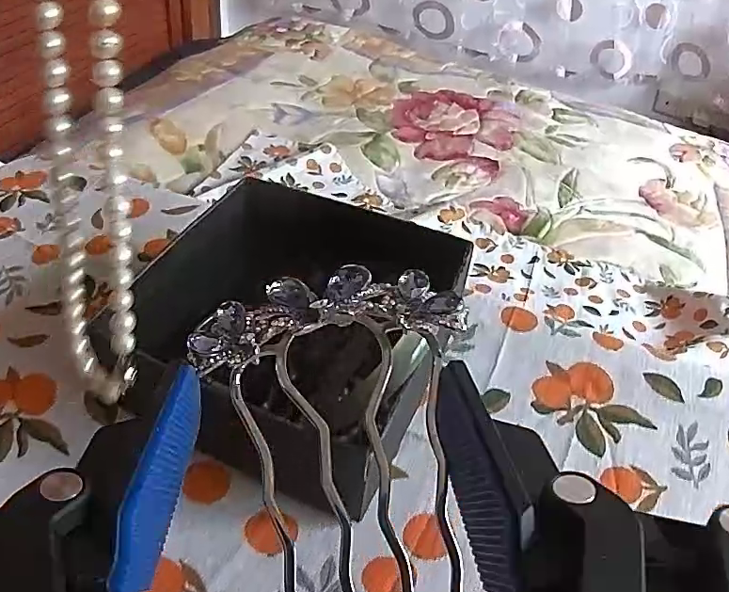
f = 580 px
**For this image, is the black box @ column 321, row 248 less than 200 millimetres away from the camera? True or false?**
False.

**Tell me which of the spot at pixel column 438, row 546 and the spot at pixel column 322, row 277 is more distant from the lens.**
spot at pixel column 322, row 277

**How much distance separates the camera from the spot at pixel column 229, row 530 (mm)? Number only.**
217

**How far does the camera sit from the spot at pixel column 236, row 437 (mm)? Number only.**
217

